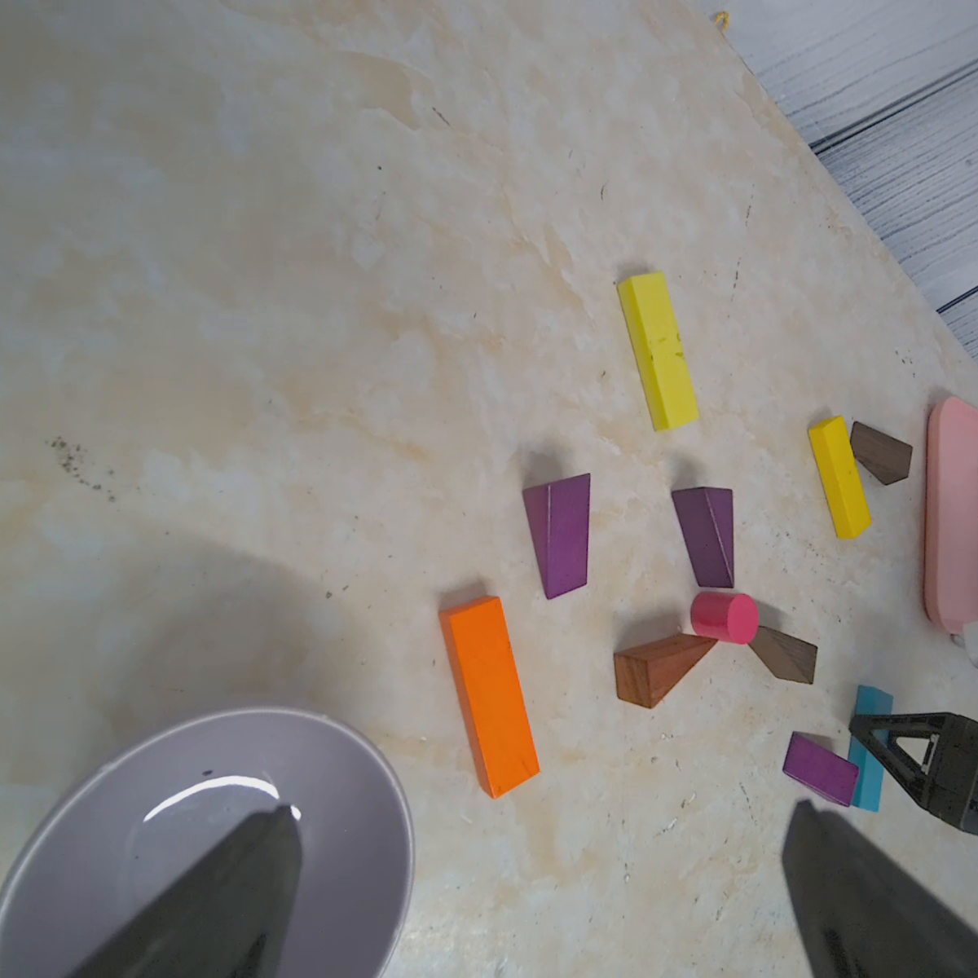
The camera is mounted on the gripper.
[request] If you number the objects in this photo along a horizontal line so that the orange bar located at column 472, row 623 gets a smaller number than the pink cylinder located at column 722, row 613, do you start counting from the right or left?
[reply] left
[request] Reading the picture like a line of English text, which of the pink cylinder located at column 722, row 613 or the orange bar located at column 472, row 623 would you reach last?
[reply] the pink cylinder
